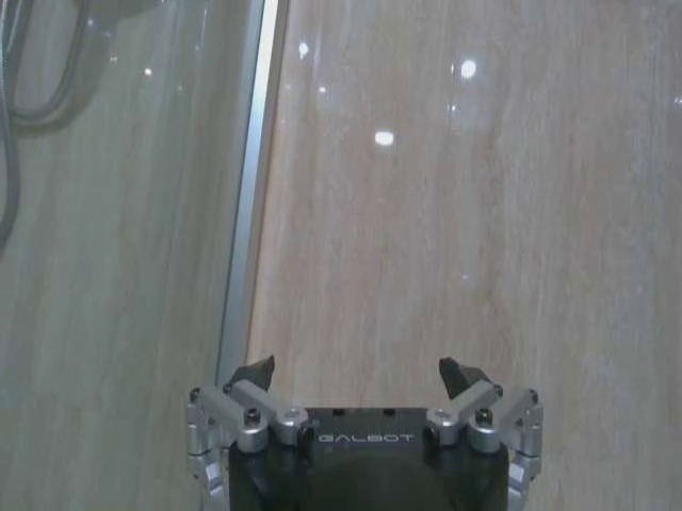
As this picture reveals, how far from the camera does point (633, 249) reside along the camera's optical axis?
42.0 centimetres

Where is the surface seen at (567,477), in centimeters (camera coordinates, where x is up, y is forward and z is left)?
(-19.2, 41.1, -26.5)

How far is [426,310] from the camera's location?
1.443 ft

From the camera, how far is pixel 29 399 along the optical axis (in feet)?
1.126

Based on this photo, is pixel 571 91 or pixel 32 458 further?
pixel 571 91

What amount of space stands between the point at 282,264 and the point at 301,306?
0.049m

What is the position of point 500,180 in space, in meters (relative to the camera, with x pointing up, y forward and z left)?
(0.080, 0.442, -0.199)

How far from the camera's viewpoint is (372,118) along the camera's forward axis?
46.8 cm

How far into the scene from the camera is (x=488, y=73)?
1.488 ft

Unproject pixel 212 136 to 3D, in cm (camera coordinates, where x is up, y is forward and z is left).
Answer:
(8.5, 30.9, 11.8)

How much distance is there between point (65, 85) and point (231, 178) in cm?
20.3

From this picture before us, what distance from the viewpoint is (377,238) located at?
1.495 feet

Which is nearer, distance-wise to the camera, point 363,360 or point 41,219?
point 41,219

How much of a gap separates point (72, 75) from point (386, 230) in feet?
1.184

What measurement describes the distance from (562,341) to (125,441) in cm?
47.8

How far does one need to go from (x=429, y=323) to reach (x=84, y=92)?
417mm

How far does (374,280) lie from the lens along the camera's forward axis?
0.451 meters

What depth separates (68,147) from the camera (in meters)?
0.334

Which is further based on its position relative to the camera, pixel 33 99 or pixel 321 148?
pixel 321 148

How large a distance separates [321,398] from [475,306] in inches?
8.45

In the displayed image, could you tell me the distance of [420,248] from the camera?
0.448 metres
